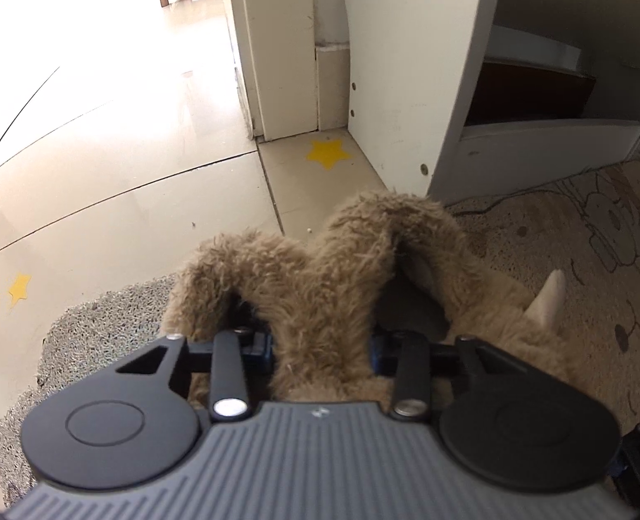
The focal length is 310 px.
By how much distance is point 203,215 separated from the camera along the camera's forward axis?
0.231 meters

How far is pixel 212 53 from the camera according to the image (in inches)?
16.85

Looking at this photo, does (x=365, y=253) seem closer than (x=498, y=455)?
No

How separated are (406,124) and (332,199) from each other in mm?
81

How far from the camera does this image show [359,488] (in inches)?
1.61

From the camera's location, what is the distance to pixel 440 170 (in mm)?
174

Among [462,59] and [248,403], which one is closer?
[248,403]

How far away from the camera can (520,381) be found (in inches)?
2.48

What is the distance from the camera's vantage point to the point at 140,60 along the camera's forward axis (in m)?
0.464

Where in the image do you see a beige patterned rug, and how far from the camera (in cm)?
[567,239], 20.8 cm

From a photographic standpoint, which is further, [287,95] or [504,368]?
[287,95]

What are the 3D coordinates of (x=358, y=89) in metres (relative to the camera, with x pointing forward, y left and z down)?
(0.239, -0.034, -0.149)

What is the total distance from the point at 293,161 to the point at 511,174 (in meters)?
0.184

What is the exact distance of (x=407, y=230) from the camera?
0.385 feet

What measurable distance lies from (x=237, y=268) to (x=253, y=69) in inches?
7.78

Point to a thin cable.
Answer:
(475, 212)

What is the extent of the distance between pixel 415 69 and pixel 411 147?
0.178 feet

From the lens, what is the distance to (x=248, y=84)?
0.233 metres

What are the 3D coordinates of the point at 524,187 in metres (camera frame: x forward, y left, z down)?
(0.223, -0.181, -0.062)

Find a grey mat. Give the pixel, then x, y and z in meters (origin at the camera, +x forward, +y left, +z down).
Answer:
[112,321], at (0.178, 0.146, 0.045)

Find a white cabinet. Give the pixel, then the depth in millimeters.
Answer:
[401,94], 181 millimeters
